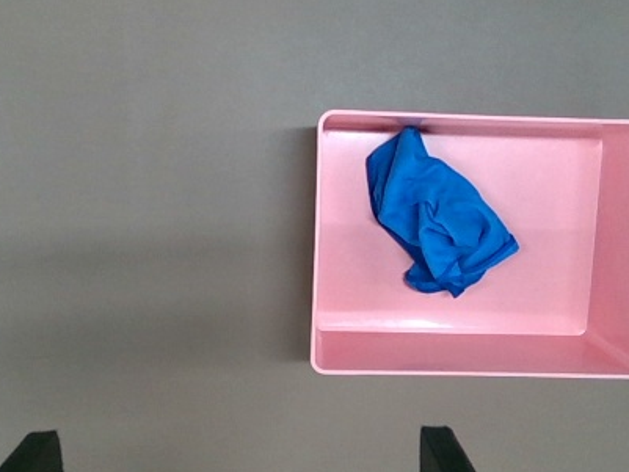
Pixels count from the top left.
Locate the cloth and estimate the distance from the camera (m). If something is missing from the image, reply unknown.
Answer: (438, 217), 0.603m
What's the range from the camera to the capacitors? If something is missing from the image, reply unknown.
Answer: unknown
